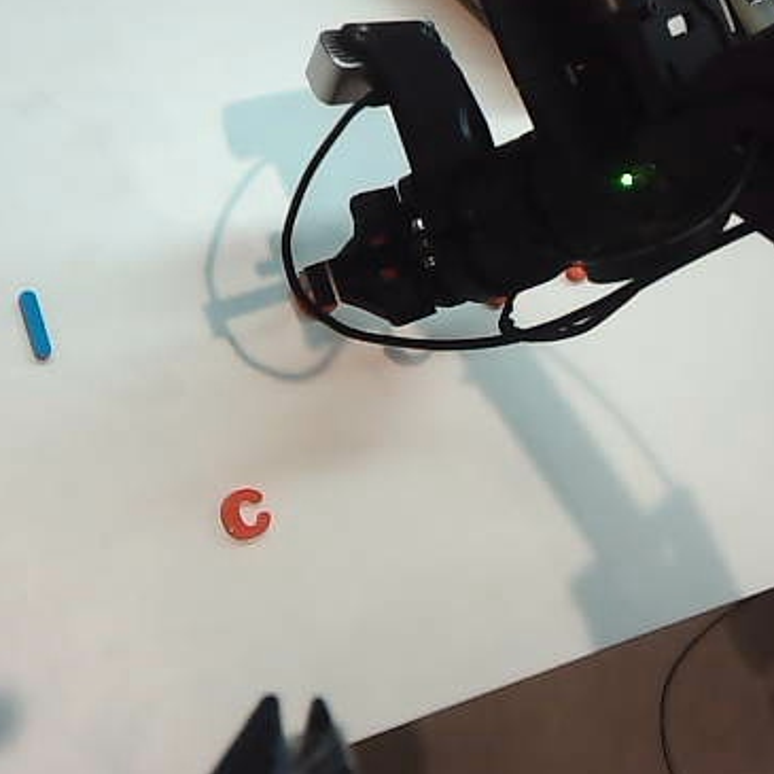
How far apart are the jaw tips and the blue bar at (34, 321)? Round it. The blue bar at (34, 321) is 38 cm away.
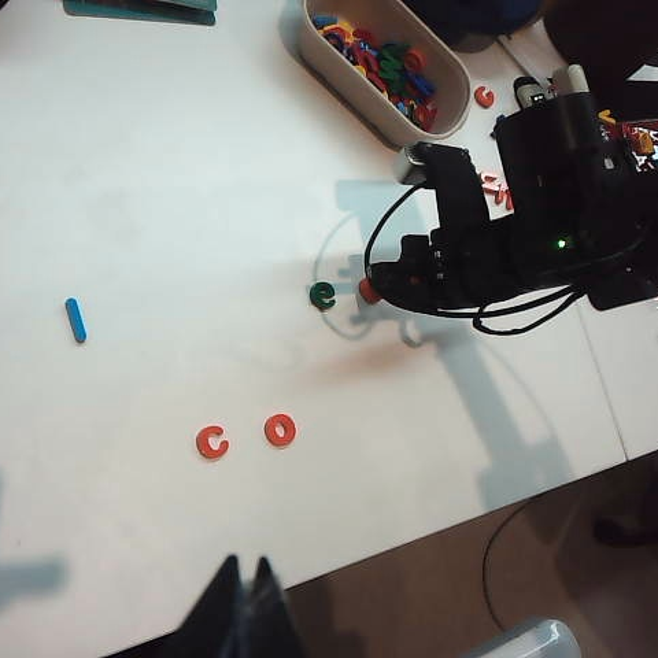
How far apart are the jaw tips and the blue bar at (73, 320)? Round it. The blue bar at (73, 320) is 38 cm away.
